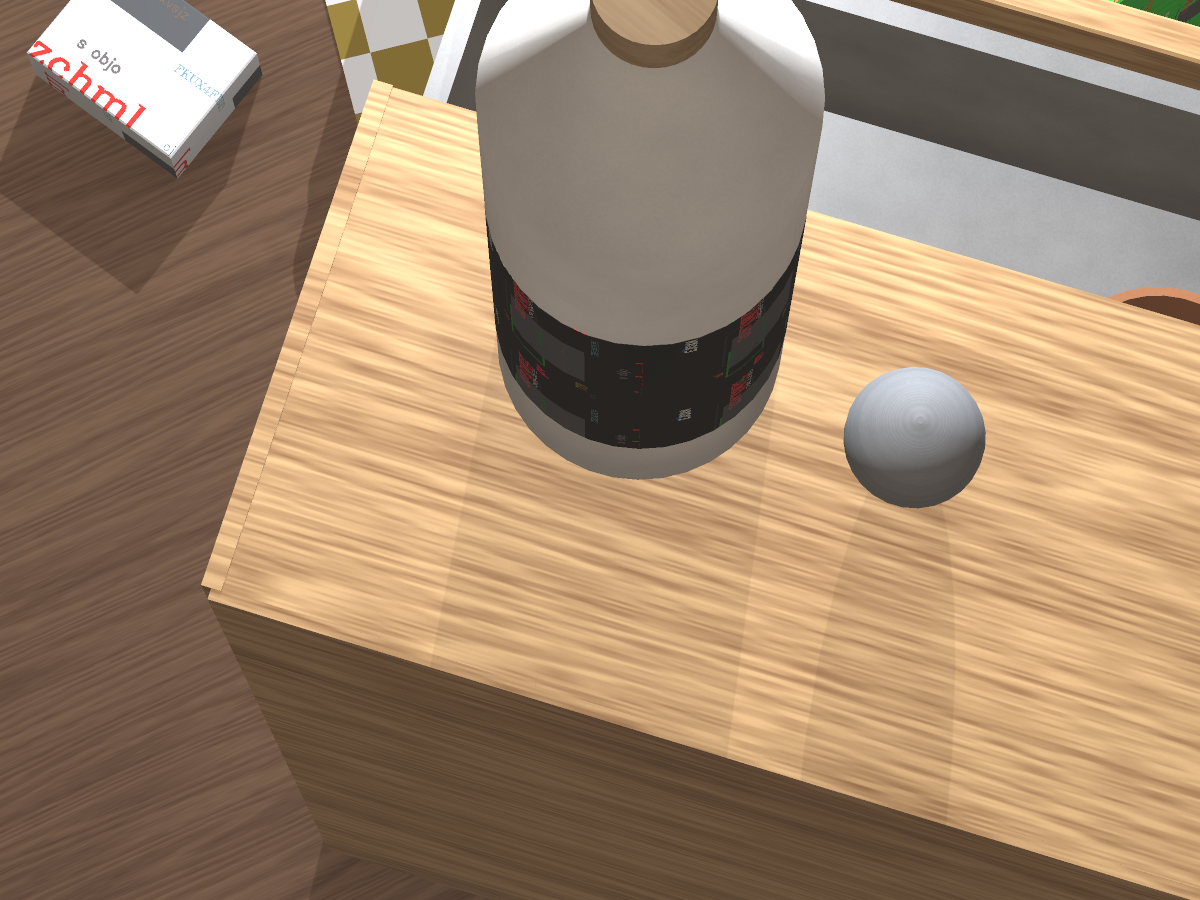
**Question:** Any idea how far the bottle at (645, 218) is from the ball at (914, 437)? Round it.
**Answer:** 0.2 metres

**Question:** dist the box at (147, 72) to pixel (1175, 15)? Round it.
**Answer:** 0.5 metres

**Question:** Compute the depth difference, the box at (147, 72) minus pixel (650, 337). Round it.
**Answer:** 0.7 metres

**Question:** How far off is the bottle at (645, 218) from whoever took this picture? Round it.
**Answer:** 0.9 metres

